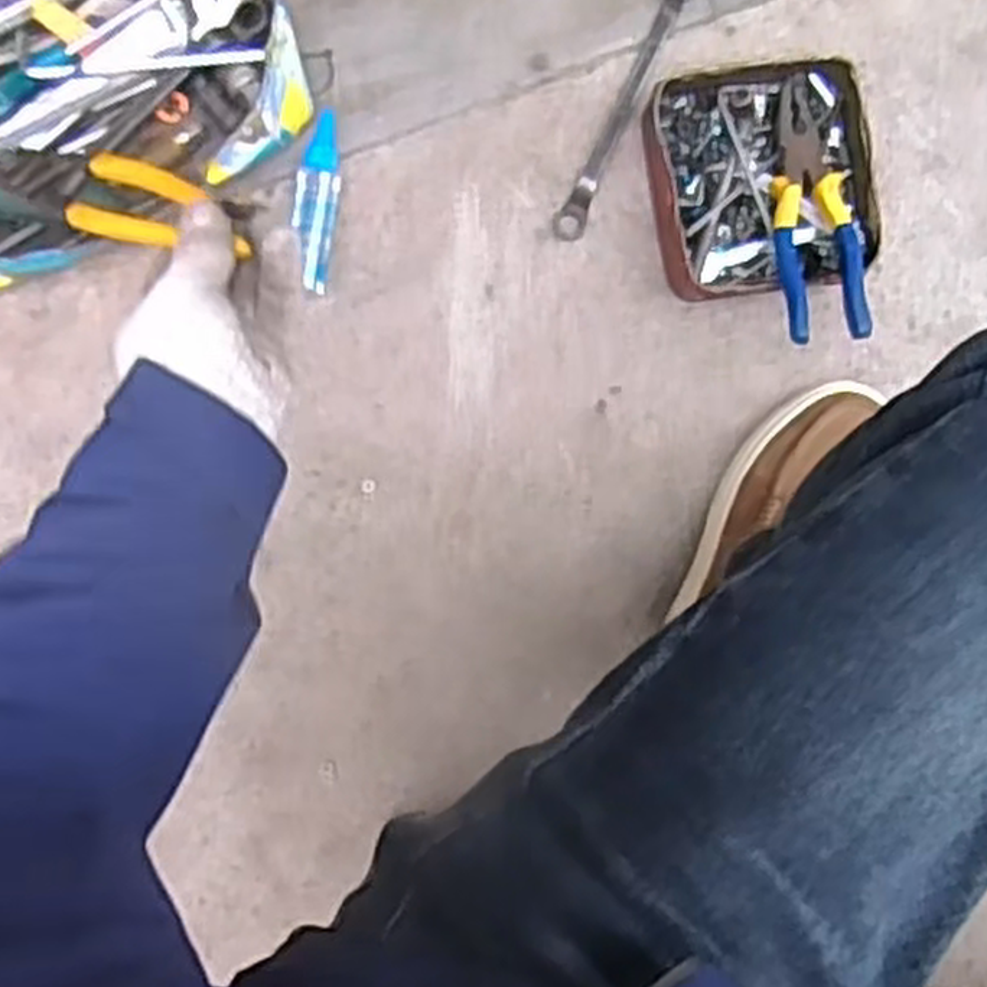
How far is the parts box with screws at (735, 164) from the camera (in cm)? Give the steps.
Edge pixels: (744, 64), (776, 289)
True span ~ 16.8 cm
Span in pixels = sqrt((776 - 744)**2 + (289 - 64)**2) = 227 px
Focal length ~ 1120 px
Depth = focal length * true span / span in pixels = 1120 * 16.8 / 227 = 82.9 cm
